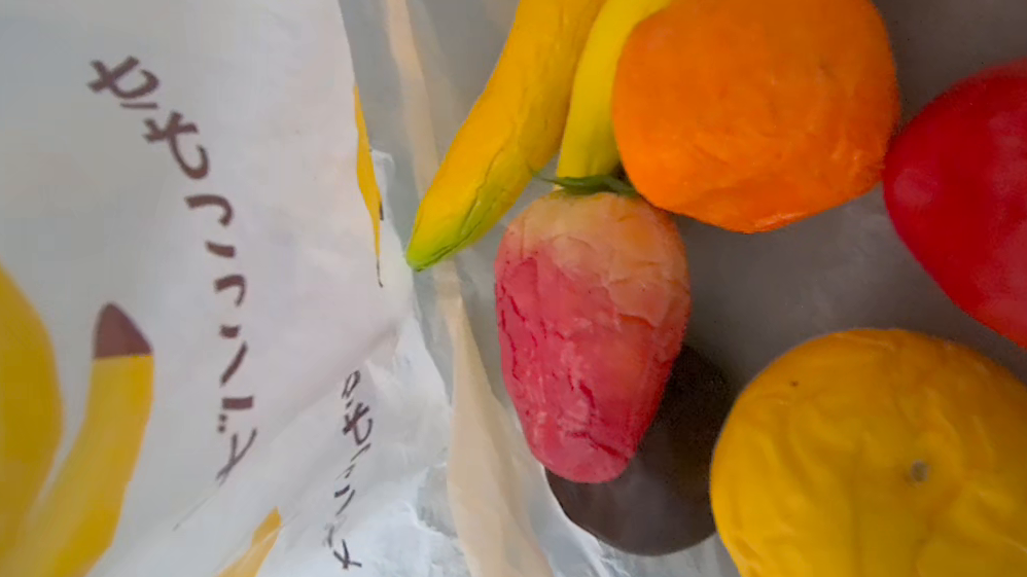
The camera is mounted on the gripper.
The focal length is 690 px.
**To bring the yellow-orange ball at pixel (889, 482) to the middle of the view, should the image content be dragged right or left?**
left

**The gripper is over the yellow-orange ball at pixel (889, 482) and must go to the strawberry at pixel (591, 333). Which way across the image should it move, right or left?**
left

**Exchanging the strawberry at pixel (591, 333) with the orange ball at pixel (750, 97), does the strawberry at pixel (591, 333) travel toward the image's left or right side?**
right

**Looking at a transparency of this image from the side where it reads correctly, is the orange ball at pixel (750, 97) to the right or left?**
right

